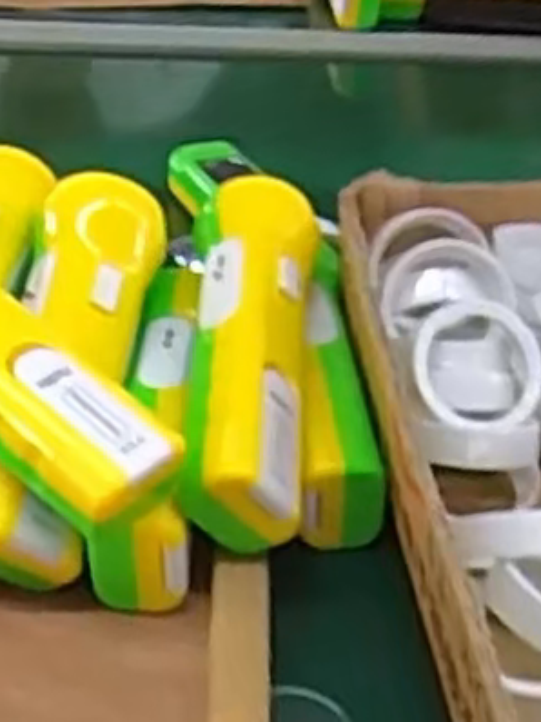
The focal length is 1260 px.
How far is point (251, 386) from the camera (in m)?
0.461
